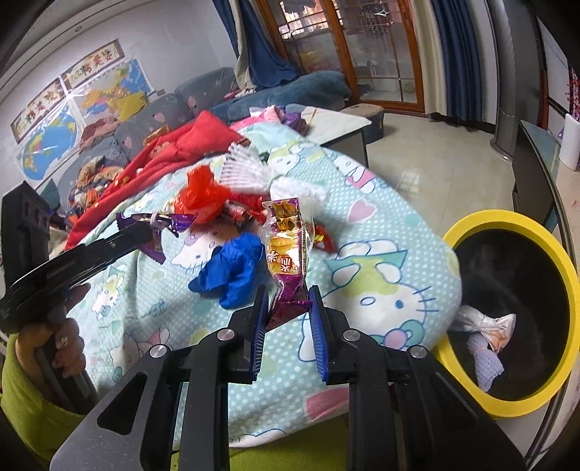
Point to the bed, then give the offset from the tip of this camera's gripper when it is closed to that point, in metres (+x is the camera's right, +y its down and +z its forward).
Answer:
(363, 232), offset (0.068, -0.041, 0.068)

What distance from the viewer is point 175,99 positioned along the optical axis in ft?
6.78

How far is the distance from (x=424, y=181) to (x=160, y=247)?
4.036 feet

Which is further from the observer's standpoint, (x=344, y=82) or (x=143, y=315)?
(x=344, y=82)

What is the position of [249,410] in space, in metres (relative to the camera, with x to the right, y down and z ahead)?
(-0.026, 0.119, 0.117)

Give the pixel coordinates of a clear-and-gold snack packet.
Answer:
(286, 246)

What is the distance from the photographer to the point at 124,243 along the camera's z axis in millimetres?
150

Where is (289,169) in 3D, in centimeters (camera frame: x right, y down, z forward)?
(0.2, -10.4, 32.4)

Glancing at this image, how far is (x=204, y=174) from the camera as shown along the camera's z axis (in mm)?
207

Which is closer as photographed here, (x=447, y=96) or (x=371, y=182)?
(x=371, y=182)

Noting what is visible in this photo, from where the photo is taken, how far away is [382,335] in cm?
13.2

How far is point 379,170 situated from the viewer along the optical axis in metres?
1.18

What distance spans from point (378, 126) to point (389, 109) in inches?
29.14

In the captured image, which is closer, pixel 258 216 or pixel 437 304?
pixel 437 304

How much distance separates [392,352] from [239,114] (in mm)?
2134

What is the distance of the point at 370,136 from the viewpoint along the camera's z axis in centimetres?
138.4

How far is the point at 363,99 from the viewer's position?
6.599 ft

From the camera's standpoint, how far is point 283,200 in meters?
0.14

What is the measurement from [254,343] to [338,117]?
95.7 centimetres
